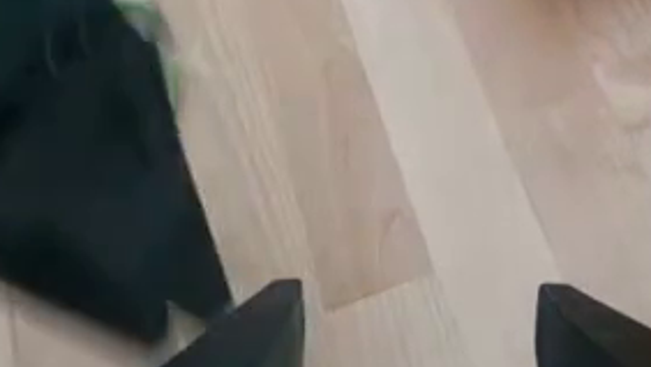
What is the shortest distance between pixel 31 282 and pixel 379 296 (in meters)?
0.15

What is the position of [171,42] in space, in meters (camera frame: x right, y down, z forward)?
(-0.077, -0.071, 0.384)

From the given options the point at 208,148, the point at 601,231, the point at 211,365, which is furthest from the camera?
the point at 208,148

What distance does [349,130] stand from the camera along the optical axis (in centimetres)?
34.1

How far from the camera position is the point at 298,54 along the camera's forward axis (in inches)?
14.28

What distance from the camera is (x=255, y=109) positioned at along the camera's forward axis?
357 millimetres

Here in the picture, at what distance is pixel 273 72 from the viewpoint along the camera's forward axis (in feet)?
1.19

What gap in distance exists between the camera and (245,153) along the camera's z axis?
13.76 inches

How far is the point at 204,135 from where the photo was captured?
359 millimetres

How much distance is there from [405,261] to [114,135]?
0.17 m

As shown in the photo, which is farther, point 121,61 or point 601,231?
point 601,231

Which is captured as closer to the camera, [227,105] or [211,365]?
[211,365]

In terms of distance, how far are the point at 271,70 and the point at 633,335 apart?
0.960ft

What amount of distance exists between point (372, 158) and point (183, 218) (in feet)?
0.52

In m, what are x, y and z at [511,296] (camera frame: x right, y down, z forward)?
(0.074, 0.045, 0.295)

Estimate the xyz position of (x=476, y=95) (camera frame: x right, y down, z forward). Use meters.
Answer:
(0.067, -0.039, 0.331)

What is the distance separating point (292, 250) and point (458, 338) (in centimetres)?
8.0

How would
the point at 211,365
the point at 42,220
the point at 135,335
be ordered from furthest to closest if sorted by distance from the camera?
the point at 135,335 → the point at 42,220 → the point at 211,365

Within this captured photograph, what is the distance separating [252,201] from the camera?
0.34 m

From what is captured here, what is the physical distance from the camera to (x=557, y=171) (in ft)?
1.01

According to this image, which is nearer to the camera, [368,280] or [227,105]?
[368,280]

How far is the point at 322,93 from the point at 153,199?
181 mm

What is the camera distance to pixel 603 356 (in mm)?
82
